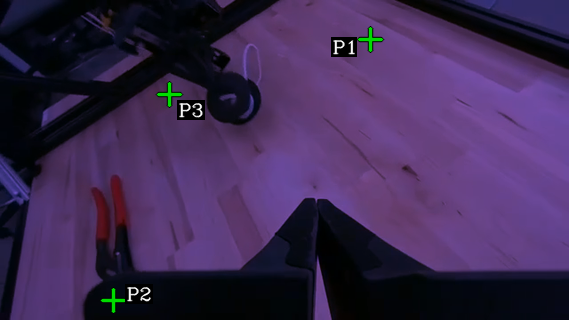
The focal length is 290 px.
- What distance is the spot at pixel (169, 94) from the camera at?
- About 0.556 m.
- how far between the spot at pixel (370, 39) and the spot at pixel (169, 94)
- About 0.381 m.
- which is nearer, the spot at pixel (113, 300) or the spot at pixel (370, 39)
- The spot at pixel (113, 300).
